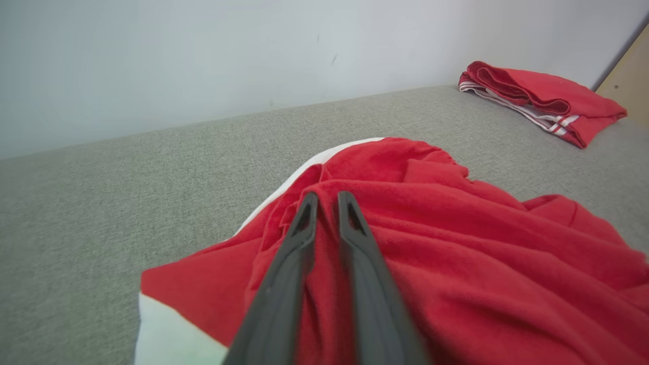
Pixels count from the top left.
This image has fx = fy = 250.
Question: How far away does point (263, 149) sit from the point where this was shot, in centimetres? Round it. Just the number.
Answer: 20

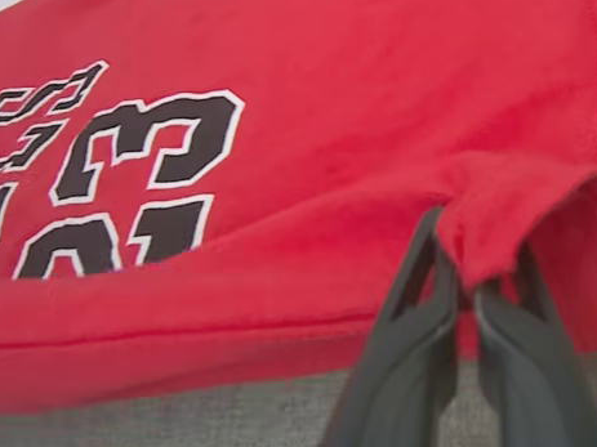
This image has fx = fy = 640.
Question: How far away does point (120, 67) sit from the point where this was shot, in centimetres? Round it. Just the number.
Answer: 29

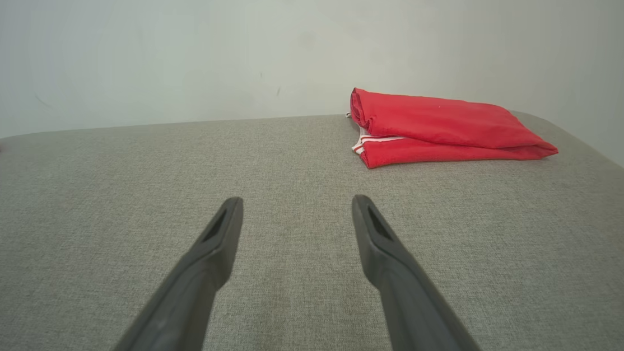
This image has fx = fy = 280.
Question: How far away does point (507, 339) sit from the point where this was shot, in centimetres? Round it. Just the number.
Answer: 15

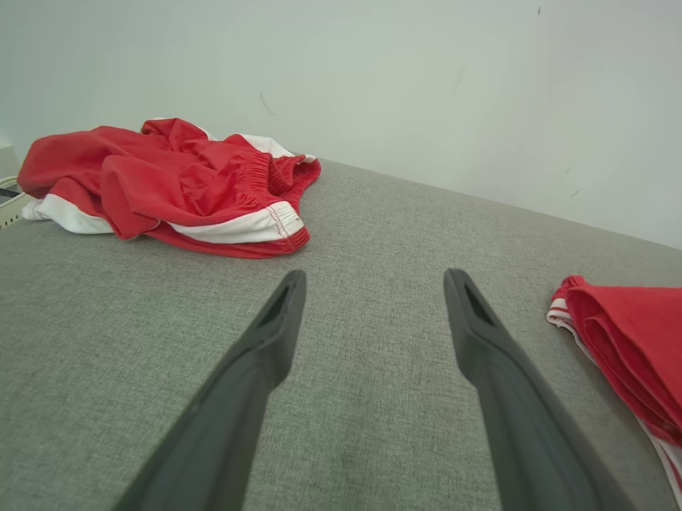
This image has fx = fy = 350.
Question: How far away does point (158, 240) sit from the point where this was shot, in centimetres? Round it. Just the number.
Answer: 26

